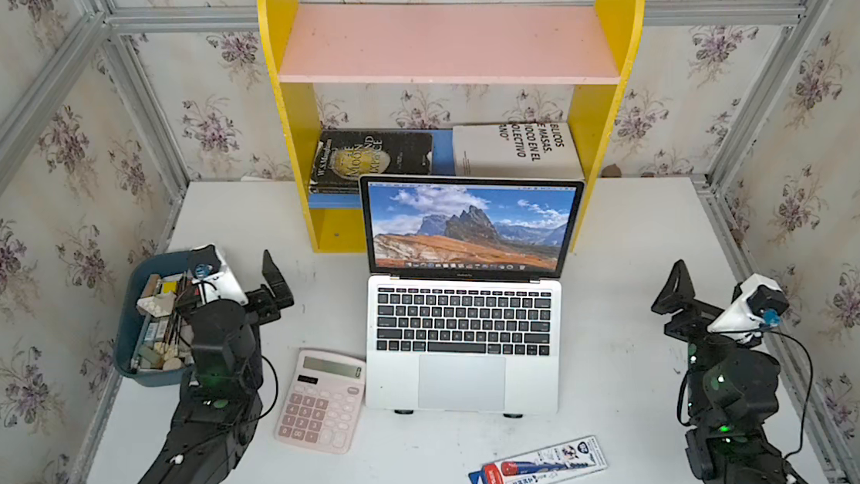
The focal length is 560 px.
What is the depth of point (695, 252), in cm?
111.0
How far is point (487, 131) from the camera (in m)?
1.068
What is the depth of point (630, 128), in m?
1.201
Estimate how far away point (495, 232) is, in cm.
81.6
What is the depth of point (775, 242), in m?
1.096
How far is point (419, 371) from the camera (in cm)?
88.8
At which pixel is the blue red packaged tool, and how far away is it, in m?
(555, 463), 0.836 m
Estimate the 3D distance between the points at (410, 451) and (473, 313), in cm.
23.1
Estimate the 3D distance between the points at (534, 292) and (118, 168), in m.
0.786
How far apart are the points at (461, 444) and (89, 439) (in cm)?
60.6
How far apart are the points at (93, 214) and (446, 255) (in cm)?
60.6
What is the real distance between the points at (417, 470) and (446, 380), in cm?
13.9
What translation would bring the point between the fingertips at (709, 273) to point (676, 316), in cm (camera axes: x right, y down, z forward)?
-6.5, 5.4, -4.5
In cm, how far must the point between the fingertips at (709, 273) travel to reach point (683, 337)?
10.3
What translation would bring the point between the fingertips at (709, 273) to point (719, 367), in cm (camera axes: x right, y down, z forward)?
-6.5, 9.4, -15.4
